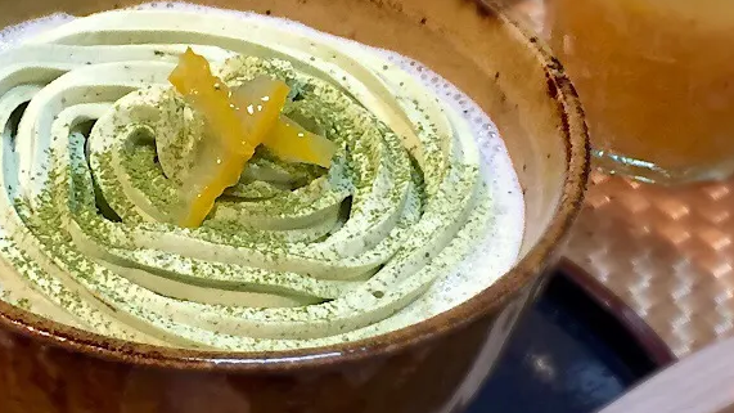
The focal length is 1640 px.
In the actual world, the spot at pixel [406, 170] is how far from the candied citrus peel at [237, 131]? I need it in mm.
30 mm
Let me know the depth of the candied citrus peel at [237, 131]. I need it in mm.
258 mm
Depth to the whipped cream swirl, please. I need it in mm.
252 mm
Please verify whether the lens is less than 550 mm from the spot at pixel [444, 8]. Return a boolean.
True
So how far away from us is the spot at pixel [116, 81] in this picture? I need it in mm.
275 mm
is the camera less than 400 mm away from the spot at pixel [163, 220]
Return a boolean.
True
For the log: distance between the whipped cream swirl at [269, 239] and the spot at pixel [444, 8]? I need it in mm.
56 mm
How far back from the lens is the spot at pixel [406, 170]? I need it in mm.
269 mm
